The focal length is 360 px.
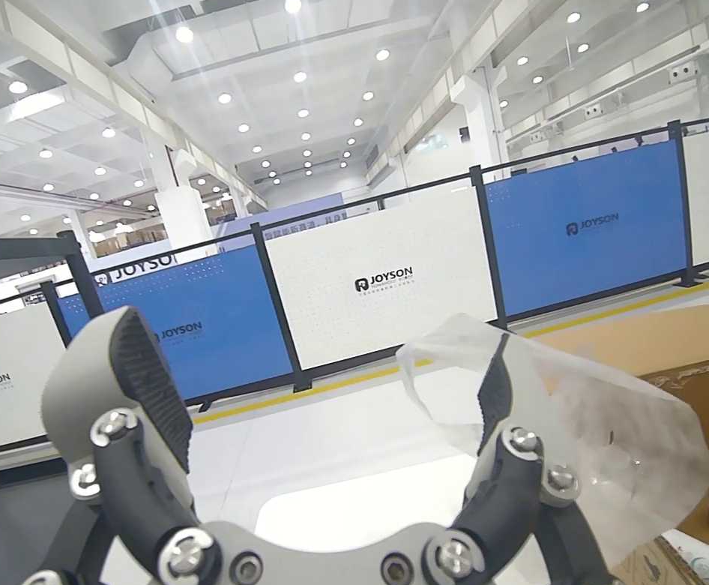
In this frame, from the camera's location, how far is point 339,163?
10.599 metres

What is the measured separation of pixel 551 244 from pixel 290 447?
217.1cm

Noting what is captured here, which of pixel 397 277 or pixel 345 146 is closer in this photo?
pixel 397 277

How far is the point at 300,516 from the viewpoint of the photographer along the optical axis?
1.658 ft

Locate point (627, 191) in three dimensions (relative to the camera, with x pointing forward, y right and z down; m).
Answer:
(2.586, 1.880, -0.696)

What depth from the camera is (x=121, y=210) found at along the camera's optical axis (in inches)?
373.53

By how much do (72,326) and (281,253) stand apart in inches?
60.05

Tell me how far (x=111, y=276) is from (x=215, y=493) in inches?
66.91

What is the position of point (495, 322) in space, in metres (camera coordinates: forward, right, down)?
(2.611, 0.991, 0.213)

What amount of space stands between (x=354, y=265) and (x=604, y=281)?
180.5 cm

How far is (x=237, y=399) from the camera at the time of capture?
8.357 feet

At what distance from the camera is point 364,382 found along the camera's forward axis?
235.9 cm

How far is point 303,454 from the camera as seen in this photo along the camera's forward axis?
168.6cm

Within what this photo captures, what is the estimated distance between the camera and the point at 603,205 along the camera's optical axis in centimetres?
257.8

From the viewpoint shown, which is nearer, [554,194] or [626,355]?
[626,355]

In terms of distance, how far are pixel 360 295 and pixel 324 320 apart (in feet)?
0.989

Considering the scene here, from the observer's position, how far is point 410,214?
2.428m

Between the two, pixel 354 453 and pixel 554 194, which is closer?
pixel 354 453

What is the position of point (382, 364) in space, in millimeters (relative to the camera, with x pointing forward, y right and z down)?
(2593, 206, 519)

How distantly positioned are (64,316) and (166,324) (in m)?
0.694

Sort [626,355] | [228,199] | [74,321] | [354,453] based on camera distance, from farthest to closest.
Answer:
[228,199] → [74,321] → [354,453] → [626,355]

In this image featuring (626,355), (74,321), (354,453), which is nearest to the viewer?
(626,355)

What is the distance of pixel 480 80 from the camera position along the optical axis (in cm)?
819.1
